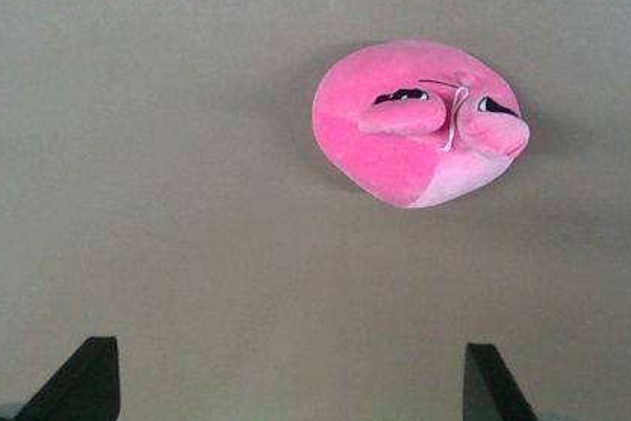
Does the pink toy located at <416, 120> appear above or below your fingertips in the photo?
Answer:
above
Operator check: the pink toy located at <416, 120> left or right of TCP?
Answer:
right
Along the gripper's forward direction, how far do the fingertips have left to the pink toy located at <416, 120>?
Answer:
about 248 millimetres
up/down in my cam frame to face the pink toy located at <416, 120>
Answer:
up
